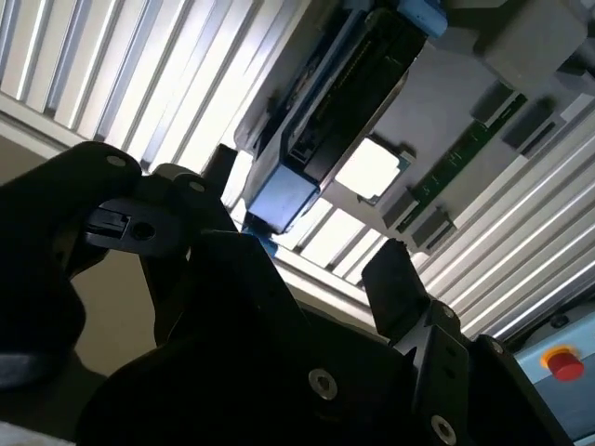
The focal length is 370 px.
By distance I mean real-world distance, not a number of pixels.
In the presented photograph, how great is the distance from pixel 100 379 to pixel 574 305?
472 millimetres

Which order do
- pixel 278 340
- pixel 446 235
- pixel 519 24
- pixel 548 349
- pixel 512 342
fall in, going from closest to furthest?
pixel 278 340, pixel 519 24, pixel 446 235, pixel 548 349, pixel 512 342

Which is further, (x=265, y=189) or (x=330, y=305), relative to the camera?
(x=330, y=305)

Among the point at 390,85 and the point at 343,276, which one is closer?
the point at 390,85

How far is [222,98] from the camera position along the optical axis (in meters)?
0.28

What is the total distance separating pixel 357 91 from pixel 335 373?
10.1cm

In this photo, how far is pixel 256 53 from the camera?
0.27 metres

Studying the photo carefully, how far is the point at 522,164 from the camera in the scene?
0.31 meters

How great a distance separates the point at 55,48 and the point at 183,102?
3.84 inches

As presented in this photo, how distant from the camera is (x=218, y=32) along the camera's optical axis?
0.26 m

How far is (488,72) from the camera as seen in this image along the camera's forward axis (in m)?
0.27

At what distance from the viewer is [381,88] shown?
0.437 ft

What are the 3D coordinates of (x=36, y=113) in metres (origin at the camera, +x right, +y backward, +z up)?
(-0.208, -0.292, 0.086)

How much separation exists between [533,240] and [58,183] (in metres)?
0.39

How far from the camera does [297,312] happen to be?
0.08 meters

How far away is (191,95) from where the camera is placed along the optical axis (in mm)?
283

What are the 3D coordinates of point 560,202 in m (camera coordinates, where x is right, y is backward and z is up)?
(0.238, -0.328, 0.017)

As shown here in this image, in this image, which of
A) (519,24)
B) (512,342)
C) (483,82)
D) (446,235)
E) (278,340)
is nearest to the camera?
(278,340)

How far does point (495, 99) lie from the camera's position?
26.4cm

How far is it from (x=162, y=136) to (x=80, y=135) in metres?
0.07

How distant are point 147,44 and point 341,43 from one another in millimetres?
177

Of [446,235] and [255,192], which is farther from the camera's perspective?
[446,235]

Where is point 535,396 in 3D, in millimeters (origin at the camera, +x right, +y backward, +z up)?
(62, -95, -46)
